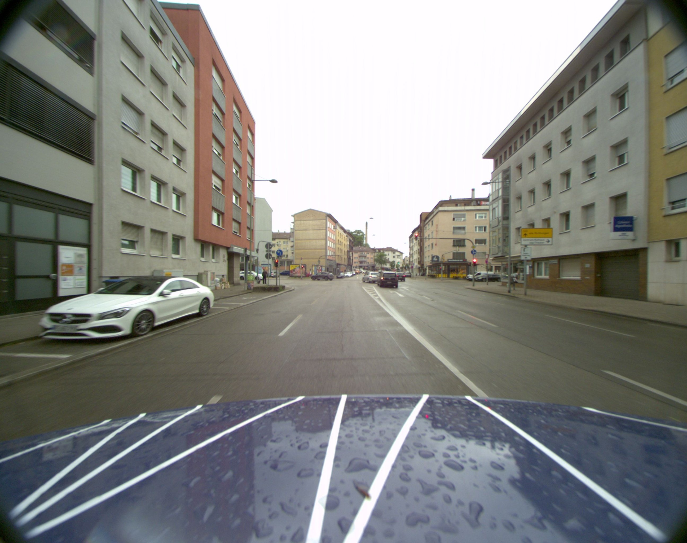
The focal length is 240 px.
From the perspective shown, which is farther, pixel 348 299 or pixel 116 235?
pixel 348 299

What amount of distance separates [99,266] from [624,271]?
25773 mm

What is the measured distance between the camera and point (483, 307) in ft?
38.5

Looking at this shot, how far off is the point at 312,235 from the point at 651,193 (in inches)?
2527

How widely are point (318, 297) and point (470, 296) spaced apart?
11.0 m

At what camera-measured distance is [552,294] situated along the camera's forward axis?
1745 centimetres

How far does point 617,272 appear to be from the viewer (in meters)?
14.0

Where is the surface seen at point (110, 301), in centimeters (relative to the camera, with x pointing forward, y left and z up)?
(594, 576, -68)

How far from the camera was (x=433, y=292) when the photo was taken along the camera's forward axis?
1961cm

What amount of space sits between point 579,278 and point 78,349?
2457 cm

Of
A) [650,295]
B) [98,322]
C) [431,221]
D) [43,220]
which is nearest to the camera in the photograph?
[98,322]

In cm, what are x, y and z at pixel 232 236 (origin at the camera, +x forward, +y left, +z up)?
(2178, 1011, 342)

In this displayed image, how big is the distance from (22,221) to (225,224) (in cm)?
1313

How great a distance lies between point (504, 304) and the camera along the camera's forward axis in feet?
44.0

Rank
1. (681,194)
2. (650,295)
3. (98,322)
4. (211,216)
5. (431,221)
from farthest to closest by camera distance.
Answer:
(431,221) > (211,216) > (650,295) > (681,194) > (98,322)

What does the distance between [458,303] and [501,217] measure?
57.6ft

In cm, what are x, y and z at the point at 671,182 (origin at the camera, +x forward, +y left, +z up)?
(1117, -1512, 423)

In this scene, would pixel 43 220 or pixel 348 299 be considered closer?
pixel 43 220

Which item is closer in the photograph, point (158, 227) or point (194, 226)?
point (158, 227)

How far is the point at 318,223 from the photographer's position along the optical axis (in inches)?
2764

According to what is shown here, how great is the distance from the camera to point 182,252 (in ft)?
49.7

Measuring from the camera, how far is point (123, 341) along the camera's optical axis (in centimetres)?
542

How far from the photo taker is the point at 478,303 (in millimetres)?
13309
